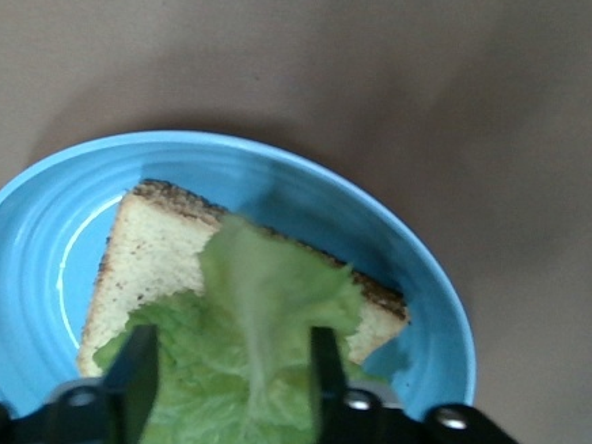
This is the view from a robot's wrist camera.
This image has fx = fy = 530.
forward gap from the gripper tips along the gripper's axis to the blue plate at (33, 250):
0.042 meters
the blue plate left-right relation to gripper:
left
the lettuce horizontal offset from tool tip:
left 0.003 meters
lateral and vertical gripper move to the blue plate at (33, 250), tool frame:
left 0.081 meters, up 0.022 meters
